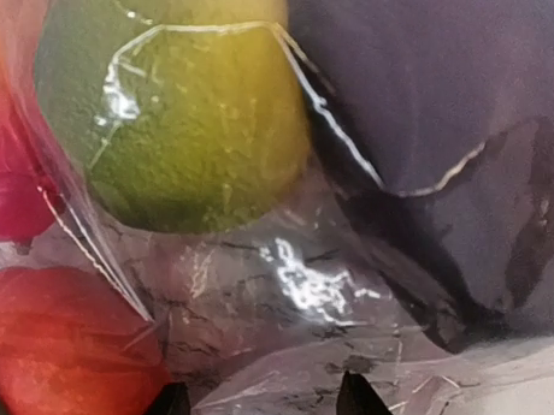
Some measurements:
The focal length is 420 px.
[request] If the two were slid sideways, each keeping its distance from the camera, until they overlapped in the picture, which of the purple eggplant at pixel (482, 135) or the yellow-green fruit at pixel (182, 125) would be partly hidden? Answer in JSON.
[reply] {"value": "the purple eggplant"}
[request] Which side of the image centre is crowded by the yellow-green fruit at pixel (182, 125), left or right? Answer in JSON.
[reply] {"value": "left"}
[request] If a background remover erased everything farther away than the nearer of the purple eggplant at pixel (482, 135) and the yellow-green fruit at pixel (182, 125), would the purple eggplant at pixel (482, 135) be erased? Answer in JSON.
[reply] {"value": "yes"}
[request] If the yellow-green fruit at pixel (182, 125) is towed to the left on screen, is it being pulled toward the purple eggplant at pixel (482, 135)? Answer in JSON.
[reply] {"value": "no"}
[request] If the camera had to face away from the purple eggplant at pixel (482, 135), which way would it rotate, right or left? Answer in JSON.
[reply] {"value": "left"}
